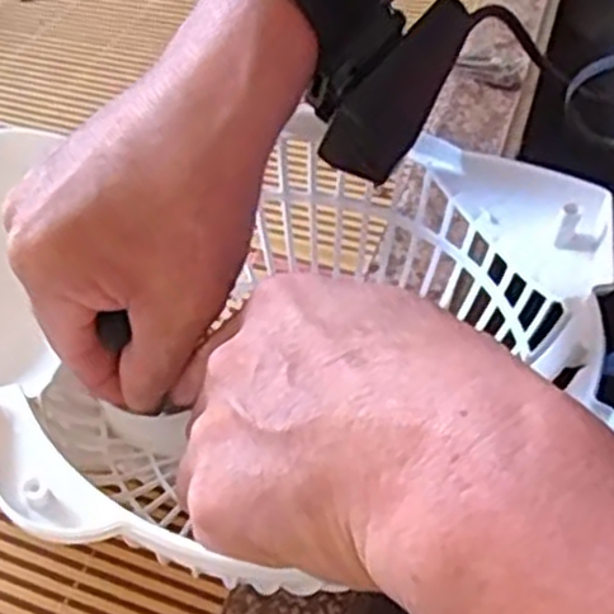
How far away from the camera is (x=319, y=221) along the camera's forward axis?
1.418 feet

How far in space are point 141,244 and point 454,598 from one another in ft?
0.516

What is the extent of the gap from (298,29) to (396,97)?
46mm

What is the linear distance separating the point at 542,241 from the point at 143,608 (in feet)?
0.716

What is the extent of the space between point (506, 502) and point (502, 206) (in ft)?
0.674

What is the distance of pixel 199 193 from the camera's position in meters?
0.300

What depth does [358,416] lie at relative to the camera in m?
0.234

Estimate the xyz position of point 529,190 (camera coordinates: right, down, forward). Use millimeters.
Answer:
(89, -46, 387)

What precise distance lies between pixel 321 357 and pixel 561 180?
0.173 metres

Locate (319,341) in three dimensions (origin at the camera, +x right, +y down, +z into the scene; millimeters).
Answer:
(2, 11, 259)

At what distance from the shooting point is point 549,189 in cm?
38.3

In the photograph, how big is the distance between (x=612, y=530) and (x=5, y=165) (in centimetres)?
30.6

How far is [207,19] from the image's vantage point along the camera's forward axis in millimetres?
311

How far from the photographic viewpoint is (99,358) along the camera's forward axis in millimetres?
338

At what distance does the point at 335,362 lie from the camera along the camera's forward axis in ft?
0.818

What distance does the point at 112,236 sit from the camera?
0.297 meters

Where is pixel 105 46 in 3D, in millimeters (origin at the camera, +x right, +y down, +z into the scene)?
(-146, -185, 630)

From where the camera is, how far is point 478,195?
393 mm
